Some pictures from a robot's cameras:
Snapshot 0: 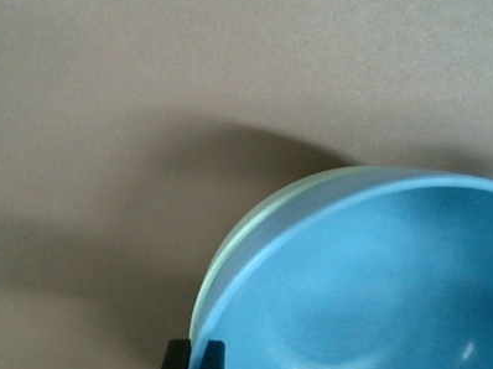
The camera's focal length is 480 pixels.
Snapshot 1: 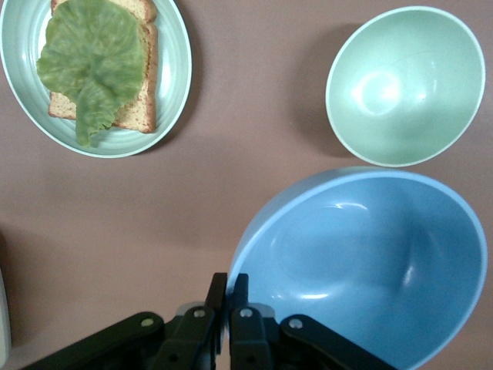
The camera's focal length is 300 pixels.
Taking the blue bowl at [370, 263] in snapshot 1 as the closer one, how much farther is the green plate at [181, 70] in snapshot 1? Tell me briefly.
12.0 centimetres more distance.

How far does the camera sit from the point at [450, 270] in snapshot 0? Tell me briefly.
It's about 18.2 centimetres away.

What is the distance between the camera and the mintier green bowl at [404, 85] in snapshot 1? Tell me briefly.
About 30.3 centimetres.

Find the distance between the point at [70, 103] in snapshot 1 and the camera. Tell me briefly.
Roughly 31.6 centimetres from the viewpoint.

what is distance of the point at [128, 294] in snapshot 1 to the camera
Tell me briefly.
Somewhere near 41.2 centimetres.

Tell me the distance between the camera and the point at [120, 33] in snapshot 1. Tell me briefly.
It's 28.9 centimetres away.

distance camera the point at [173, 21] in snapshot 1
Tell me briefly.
Estimated at 29.7 centimetres.

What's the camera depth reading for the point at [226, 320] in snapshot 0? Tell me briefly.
I'd estimate 17.3 centimetres.

